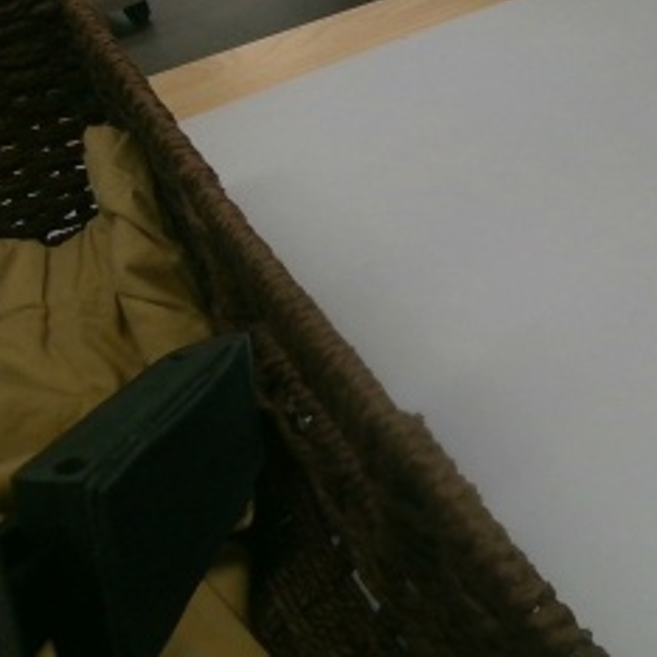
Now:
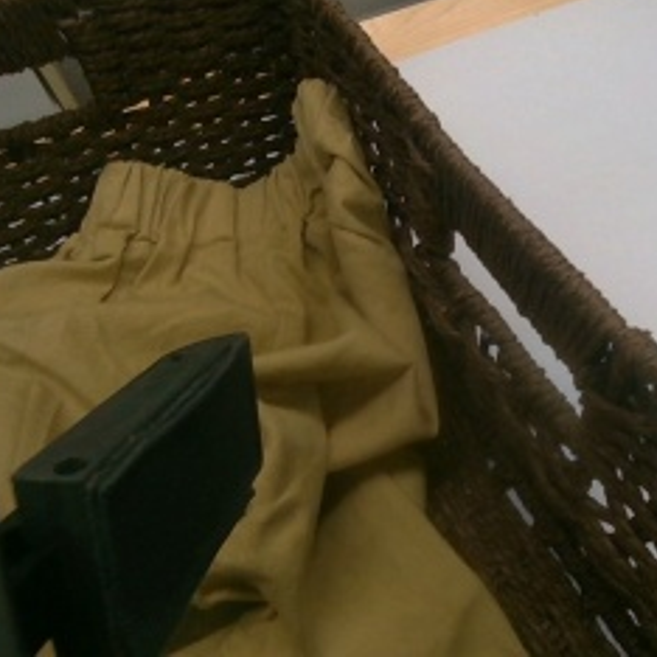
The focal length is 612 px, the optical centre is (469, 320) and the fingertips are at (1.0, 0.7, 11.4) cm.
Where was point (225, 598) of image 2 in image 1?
out of view
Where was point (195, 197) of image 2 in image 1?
out of view
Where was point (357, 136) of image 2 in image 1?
[152, 187]
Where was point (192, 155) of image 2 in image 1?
out of view
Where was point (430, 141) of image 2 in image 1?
[198, 196]
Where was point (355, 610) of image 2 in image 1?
out of view
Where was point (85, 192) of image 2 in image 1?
out of view
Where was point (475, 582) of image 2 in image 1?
out of view
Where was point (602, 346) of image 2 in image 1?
[370, 435]
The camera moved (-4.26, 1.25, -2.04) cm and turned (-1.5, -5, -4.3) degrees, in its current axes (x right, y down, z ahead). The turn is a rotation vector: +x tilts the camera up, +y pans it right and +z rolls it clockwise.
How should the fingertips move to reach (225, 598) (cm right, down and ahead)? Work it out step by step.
Match in image 1: out of view, so can't triangulate
Estimated depth ≈ 16.1 cm
Right of the camera = (x − centre x) × depth ÷ focal length = (225 − 469) × 16.1 ÷ 612 = -6.4 cm
Down from the camera = (y − centre y) × depth ÷ focal length = (598 − 320) × 16.1 ÷ 612 = 7.3 cm
From the fingertips = (right, down, depth) − fingertips = (-6.4, 7.3, 16.1) − (1.0, 0.7, 11.4) = (-7.4, 6.6, 4.7) cm
Between the fingers? no
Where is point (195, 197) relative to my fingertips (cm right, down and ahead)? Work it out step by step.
Match in image 1: out of view, so can't triangulate
Estimated depth ≈ 28.5 cm
Right of the camera = (x − centre x) × depth ÷ focal length = (195 − 469) × 28.5 ÷ 612 = -12.8 cm
Down from the camera = (y − centre y) × depth ÷ focal length = (197 − 320) × 28.5 ÷ 612 = -5.7 cm
From the fingertips = (right, down, depth) − fingertips = (-12.8, -5.7, 28.5) − (1.0, 0.7, 11.4) = (-13.8, -6.4, 17.1) cm
Between the fingers? no
